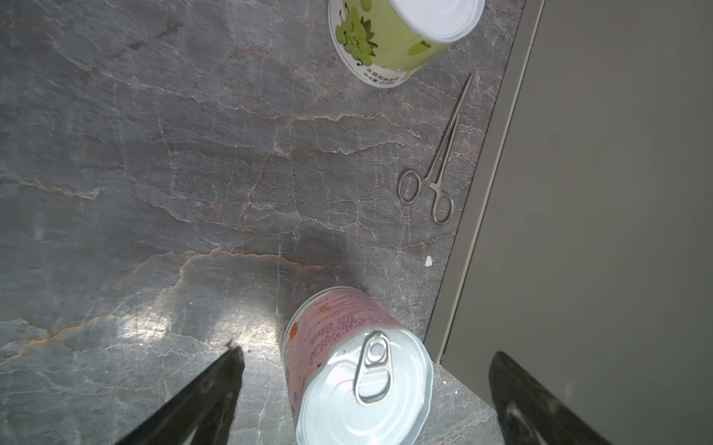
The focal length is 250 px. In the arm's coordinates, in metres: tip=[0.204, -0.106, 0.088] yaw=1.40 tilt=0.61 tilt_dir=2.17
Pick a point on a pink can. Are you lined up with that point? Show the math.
Pink can: pixel (358, 370)
Spot straight below the gripper: (333, 327)
Offset right in the picture ≈ 0.008 m
Offset up in the picture ≈ -0.018 m
Picture right, in the arm's axes = (cos(yaw), sin(yaw)) = (cos(1.40), sin(1.40)) = (0.170, 0.985)
Picture up, in the arm's axes = (-sin(yaw), cos(yaw)) = (-0.985, 0.170)
Move = offset right × picture right + offset up × picture up = 0.008 × (0.170, 0.985) + (-0.018) × (-0.985, 0.170) = (0.019, 0.005) m
Target = tip + move = (0.204, -0.106) + (0.019, 0.005) = (0.223, -0.101) m
Length of the move = √(0.019² + 0.005²) = 0.01965 m
Lined up (within 0.02 m)? 0.01965 < 0.02, so yes
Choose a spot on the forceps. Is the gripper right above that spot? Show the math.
Forceps: pixel (433, 184)
Spot straight below the gripper: (333, 327)
Offset right in the picture ≈ 0.106 m
Offset up in the picture ≈ 0.072 m
Picture right, in the arm's axes = (cos(yaw), sin(yaw)) = (cos(1.40), sin(1.40)) = (0.170, 0.985)
Picture up, in the arm's axes = (-sin(yaw), cos(yaw)) = (-0.985, 0.170)
Move = offset right × picture right + offset up × picture up = 0.106 × (0.170, 0.985) + 0.072 × (-0.985, 0.170) = (-0.053, 0.117) m
Target = tip + move = (0.204, -0.106) + (-0.053, 0.117) = (0.151, 0.011) m
Length of the move = √((-0.053)² + 0.117²) = 0.128 m
Lined up (within 0.02 m)? 0.128 ≥ 0.02, so no
